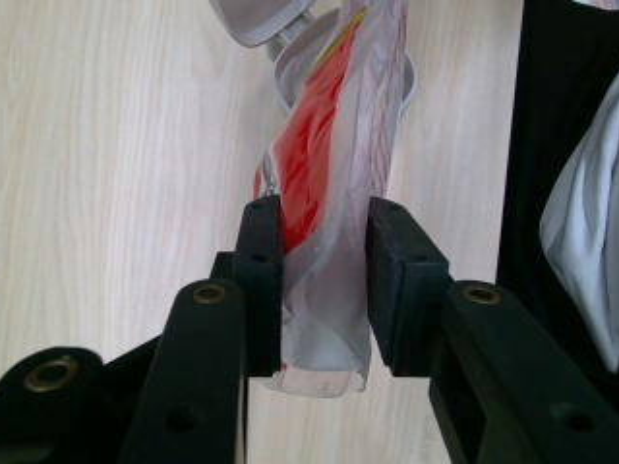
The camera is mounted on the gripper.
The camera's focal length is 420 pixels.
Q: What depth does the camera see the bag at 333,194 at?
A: 9.7 cm.
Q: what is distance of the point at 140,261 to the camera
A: 35.2 cm.
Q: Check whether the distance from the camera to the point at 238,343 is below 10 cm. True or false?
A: True.
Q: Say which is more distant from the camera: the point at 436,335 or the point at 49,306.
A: The point at 49,306.
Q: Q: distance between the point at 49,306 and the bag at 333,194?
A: 35.5 cm.
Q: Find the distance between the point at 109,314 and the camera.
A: 35.1 cm.
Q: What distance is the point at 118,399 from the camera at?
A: 6.6 cm.
